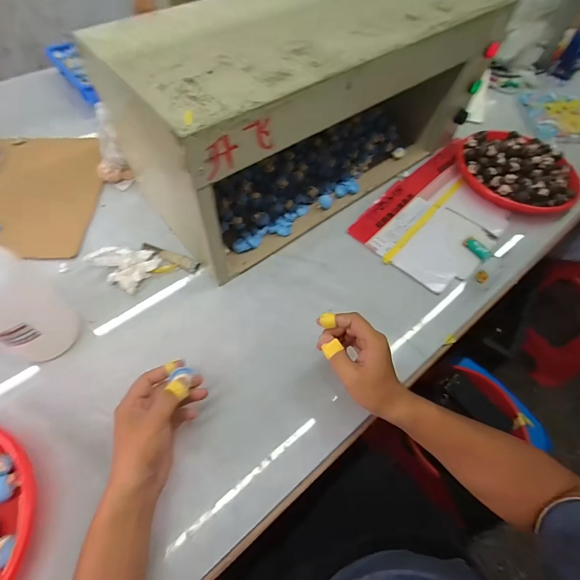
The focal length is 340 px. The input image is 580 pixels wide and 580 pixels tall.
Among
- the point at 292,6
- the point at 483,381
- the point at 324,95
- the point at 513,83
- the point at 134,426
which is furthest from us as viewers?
the point at 513,83

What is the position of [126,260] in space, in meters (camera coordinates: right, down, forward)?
(-0.266, -0.050, 0.561)

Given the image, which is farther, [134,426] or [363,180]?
[363,180]

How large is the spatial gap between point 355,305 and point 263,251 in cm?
18.7

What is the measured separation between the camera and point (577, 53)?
86.7cm

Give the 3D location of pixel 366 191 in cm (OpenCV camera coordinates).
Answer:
(15.8, -20.2, 69.2)

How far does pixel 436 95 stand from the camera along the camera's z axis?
2.194 ft

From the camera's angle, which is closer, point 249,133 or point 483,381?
point 249,133

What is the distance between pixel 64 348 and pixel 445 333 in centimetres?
58.1

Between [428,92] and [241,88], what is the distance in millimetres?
470

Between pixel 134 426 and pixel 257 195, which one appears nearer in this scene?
pixel 134 426

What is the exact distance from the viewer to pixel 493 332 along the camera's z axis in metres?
1.00

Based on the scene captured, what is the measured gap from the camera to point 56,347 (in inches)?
20.18

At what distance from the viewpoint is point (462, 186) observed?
692mm

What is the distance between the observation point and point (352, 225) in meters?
0.65

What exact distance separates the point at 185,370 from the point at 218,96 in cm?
32.7

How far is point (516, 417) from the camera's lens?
71.3cm

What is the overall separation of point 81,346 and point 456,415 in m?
0.53

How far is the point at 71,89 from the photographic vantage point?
2.879ft

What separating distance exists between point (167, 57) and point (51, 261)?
1.247 feet

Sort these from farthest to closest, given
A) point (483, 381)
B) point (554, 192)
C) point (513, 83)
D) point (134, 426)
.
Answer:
1. point (513, 83)
2. point (483, 381)
3. point (554, 192)
4. point (134, 426)

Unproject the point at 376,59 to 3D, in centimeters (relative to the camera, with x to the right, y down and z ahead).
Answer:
(11.6, -30.6, 44.4)

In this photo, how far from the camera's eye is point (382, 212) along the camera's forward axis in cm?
66.4
